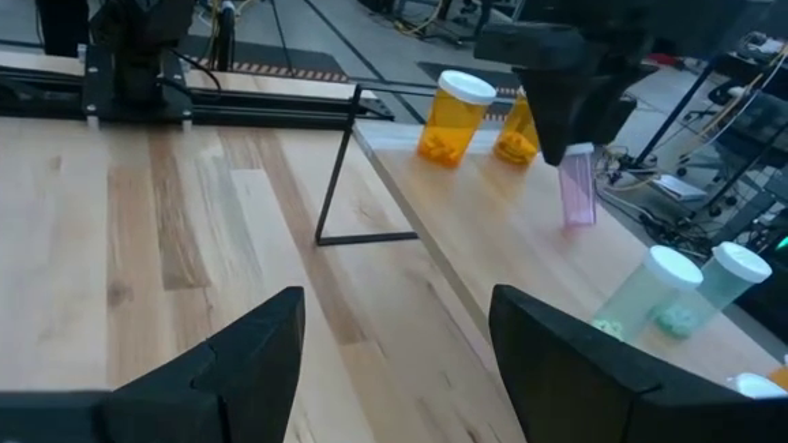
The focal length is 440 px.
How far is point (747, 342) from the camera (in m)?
0.289
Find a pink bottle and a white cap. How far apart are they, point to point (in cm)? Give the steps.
Pink bottle: at (574, 171), depth ≈ 32.9 cm
White cap: at (462, 85), depth ≈ 33.7 cm
Difference in the image plane ≈ 10.6 cm
Depth difference = 33.7 - 32.9 = 0.8 cm
Straight-line distance = sqrt(difference in the image plane^2 + depth difference^2) = sqrt(10.6^2 + 0.8^2) = 10.6 cm
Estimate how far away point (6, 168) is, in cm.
43.8
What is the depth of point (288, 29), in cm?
356.4
